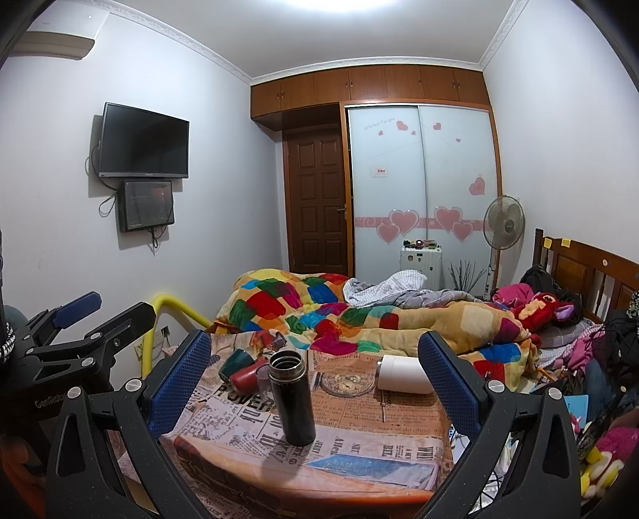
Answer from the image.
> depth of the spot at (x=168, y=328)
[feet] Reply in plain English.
Roughly 4.9 ft from the viewpoint.
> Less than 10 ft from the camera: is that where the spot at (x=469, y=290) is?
Yes
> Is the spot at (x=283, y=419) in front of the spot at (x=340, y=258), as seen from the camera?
Yes
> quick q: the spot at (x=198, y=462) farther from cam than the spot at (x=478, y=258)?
No
